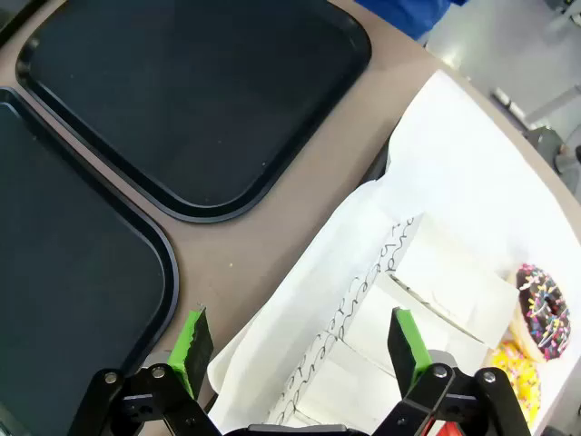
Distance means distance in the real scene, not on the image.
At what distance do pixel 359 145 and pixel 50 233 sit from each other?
28.6cm

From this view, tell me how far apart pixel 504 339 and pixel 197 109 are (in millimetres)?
337

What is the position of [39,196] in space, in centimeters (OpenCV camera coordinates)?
(-22.6, -2.5, 23.4)

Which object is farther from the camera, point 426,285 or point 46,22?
point 46,22

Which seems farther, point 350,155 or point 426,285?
point 350,155

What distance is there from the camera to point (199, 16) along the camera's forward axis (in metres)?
0.284

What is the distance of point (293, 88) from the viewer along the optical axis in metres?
0.284

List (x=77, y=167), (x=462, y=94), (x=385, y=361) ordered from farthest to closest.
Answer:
(x=462, y=94), (x=77, y=167), (x=385, y=361)

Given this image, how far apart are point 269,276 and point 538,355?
0.250 meters

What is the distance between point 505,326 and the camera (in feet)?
0.701

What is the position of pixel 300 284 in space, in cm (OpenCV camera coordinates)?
(0.6, 4.1, 21.9)

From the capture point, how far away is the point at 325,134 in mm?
281

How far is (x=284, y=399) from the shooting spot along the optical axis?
19.9 cm

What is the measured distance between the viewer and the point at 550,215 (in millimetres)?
275

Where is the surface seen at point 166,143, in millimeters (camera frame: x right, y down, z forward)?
(-105, -68, 259)

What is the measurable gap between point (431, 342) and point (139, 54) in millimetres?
360

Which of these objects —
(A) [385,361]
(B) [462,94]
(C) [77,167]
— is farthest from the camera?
(B) [462,94]

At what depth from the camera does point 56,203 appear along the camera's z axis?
0.775 feet

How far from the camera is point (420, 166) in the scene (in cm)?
25.7

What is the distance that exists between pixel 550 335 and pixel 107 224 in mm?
392

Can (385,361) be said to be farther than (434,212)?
No

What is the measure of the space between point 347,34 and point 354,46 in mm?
18

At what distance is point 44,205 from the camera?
234 millimetres
